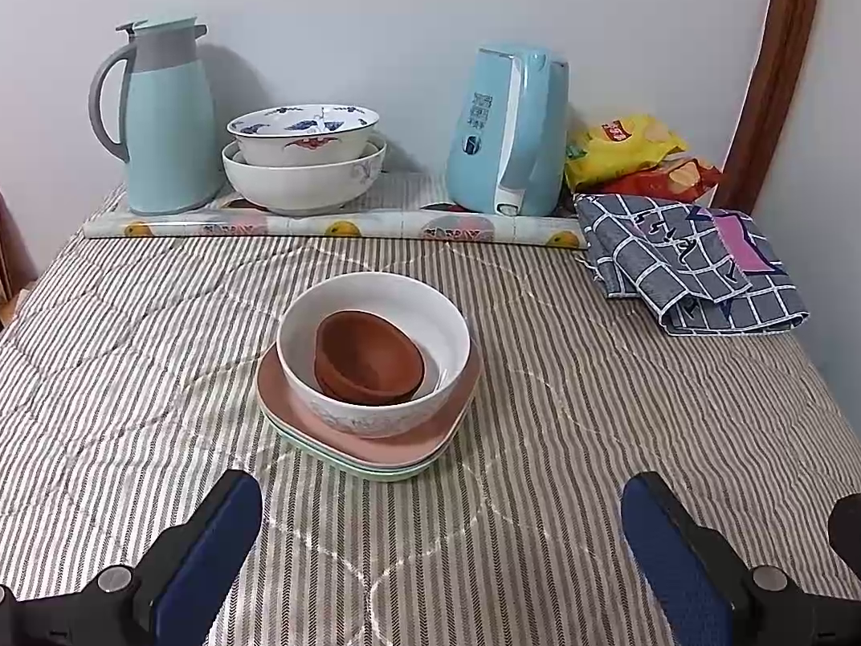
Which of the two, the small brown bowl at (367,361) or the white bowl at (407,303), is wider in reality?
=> The white bowl.
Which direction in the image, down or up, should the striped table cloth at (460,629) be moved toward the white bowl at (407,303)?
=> Up.
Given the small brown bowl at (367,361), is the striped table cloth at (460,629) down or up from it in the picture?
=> Down.
